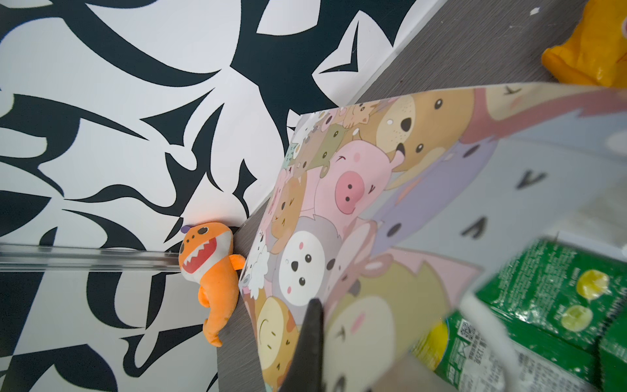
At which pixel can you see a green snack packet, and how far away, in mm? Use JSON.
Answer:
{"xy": [549, 305], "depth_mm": 149}

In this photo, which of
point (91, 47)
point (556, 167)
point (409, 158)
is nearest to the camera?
point (556, 167)

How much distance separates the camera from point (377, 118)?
0.146 m

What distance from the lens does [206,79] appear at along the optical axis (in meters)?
0.311

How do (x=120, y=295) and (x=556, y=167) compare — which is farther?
(x=120, y=295)

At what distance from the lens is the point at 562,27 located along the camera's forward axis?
208 mm

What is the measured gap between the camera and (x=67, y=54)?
0.248 metres

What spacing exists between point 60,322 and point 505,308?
0.670 meters

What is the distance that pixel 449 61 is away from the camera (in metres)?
0.275

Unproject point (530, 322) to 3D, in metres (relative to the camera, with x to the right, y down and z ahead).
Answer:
(0.146, 0.089, 0.153)

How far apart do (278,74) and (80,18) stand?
217 mm

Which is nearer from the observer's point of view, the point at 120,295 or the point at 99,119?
the point at 99,119

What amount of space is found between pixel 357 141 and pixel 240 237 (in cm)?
43.9

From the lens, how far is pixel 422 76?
0.295 m

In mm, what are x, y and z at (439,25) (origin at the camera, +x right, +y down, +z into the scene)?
(159, -204, 296)

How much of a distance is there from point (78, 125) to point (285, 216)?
333mm

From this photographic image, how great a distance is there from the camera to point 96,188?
37.3 cm

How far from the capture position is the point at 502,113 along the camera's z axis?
7.6 cm
